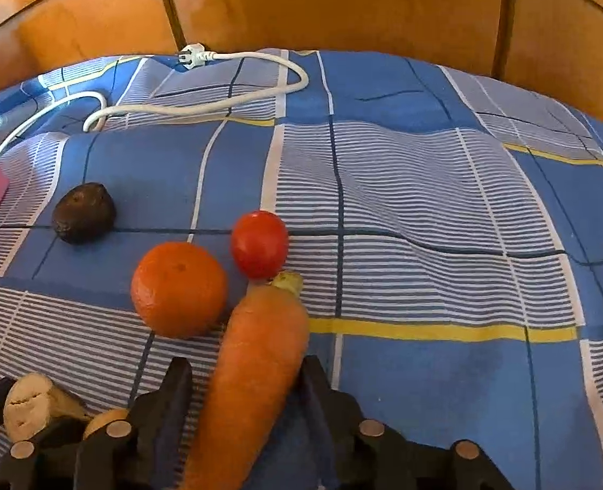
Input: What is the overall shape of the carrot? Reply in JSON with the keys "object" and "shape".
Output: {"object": "carrot", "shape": "long and tapered"}
Input: Guess how far the surface at [211, 436] is from the lens. Give it in millimetres. Digits only.
Output: 90
Input: How far is the carrot @ [245, 386] from me, looking through this camera, in millimetres? Digits only.
Output: 97
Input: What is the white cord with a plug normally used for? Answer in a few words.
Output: Supplying electrical power
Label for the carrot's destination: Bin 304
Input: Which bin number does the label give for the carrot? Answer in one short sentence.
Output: The label says the carrot goes in bin 304.
Input: What's the z-distance of the surface at [190, 119] from the camera, in millimetres? Digits only.
Output: 227
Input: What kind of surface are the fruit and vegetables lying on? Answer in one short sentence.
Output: They are lying on a blue patterned cloth with stripes and checks.
